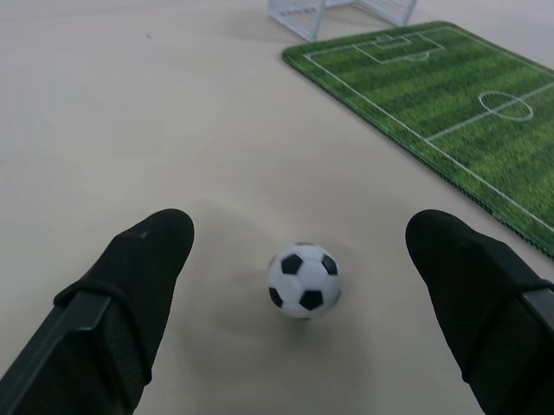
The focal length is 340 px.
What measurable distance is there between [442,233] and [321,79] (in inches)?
5.55

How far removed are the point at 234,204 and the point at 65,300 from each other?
7.2 centimetres

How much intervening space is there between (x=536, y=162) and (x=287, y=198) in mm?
129

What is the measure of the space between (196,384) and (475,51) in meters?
0.288

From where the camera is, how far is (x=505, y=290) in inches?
2.52

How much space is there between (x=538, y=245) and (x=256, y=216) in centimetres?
11.1

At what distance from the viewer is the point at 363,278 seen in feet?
0.362

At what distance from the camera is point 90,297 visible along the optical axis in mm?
60

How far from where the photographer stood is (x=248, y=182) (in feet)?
0.443

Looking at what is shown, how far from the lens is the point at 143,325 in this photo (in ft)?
0.223

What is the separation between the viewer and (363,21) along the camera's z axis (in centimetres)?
27.0

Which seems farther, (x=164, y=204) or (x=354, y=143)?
(x=354, y=143)

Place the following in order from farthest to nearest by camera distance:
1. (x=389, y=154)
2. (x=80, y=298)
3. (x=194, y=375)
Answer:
(x=389, y=154) > (x=194, y=375) > (x=80, y=298)

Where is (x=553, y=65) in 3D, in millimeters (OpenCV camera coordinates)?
(209, -109, 254)

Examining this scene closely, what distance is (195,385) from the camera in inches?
3.36

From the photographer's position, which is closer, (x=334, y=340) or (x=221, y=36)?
(x=334, y=340)

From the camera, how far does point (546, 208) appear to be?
0.142 meters

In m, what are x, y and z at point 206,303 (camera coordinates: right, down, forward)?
(-0.021, 0.028, 0.101)

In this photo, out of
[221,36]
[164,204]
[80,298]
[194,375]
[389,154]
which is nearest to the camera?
[80,298]

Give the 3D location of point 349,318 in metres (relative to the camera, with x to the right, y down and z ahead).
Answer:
(0.022, 0.033, 0.102)

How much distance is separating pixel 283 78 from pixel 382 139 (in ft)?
0.223

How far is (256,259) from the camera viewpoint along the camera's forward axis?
0.113 meters
